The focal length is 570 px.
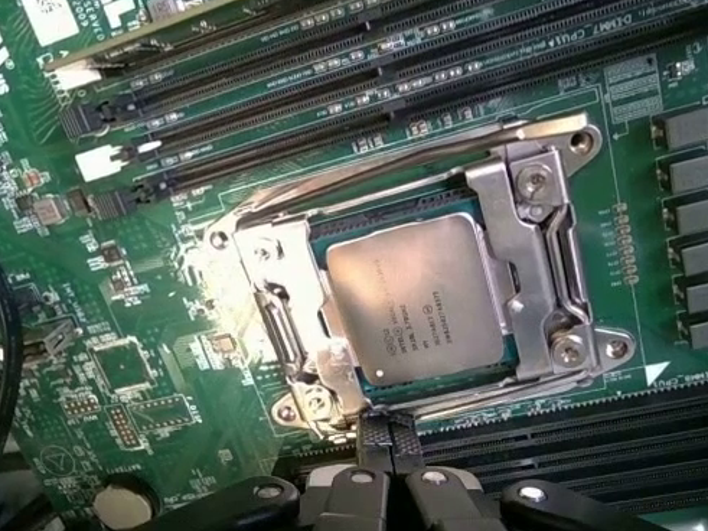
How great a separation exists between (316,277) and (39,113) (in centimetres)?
8.5

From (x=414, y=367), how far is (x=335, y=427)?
34 mm

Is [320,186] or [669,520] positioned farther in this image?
[669,520]

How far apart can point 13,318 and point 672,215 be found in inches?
6.59

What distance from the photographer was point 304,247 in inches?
5.70

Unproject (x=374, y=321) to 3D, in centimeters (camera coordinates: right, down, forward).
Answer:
(0.5, 1.4, 14.8)

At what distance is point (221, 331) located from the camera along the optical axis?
0.164 m

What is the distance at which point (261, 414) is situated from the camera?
173 mm

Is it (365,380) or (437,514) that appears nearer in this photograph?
(437,514)

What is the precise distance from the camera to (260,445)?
0.177 meters

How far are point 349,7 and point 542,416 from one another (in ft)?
0.393

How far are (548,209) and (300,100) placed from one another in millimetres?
65

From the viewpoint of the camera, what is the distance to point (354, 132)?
138 mm

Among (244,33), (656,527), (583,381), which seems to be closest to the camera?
(656,527)

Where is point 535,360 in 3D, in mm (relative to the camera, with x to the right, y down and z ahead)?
(47, 24, 148)

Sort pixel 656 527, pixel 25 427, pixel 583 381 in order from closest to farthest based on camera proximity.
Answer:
pixel 656 527
pixel 583 381
pixel 25 427

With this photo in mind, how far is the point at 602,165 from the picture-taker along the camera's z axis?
0.137m

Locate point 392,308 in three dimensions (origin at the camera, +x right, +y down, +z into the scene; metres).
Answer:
(0.010, 0.011, 0.146)

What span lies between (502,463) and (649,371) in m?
0.048

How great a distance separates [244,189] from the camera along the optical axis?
0.147 metres

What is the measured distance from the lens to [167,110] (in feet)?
0.456

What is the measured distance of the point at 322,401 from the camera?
0.162m
